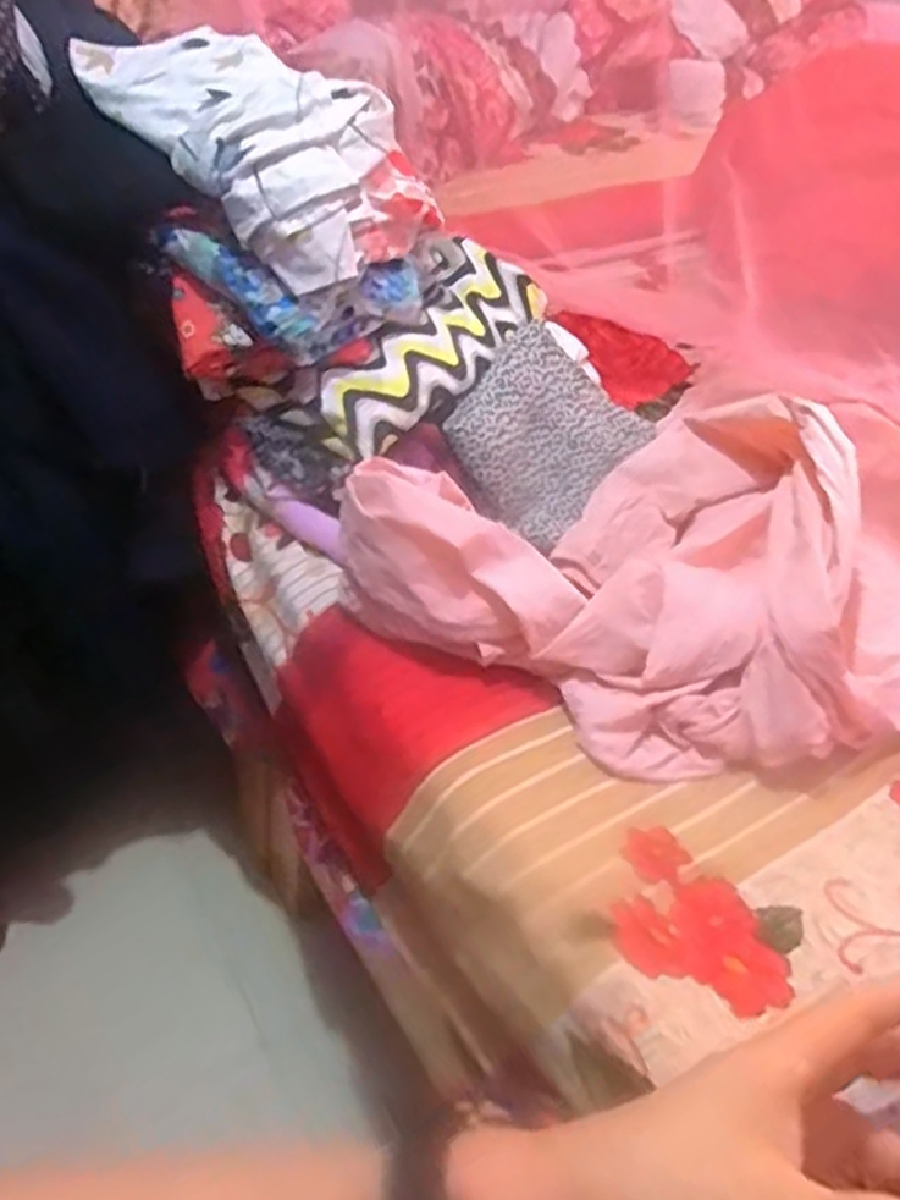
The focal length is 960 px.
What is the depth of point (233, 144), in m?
0.752
